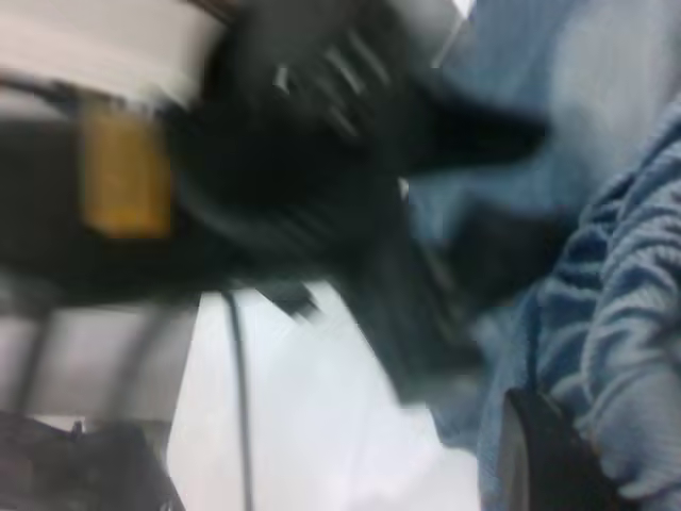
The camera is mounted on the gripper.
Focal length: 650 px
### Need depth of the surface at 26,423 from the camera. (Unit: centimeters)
274.2 centimeters.

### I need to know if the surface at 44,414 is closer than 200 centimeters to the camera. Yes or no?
No.

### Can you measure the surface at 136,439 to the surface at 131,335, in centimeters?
53.9 centimeters.

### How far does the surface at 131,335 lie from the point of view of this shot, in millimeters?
3225 millimeters.

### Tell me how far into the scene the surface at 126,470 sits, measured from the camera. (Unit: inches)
109.8 inches.

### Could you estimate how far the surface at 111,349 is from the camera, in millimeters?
3198 millimeters.

